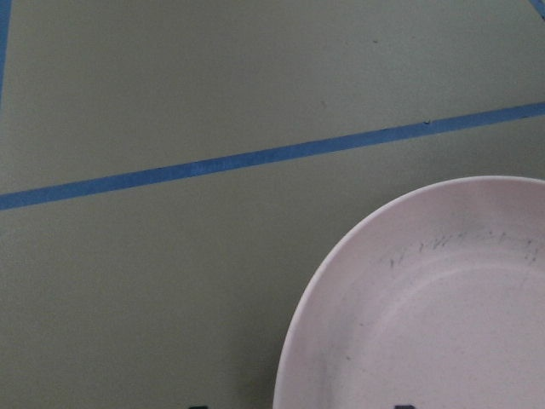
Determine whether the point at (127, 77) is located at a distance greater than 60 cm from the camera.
No
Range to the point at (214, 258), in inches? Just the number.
8.0
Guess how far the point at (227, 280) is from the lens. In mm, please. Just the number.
198
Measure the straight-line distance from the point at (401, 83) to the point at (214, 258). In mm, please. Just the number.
166
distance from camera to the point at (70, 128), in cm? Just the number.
23.5
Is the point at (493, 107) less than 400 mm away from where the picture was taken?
Yes
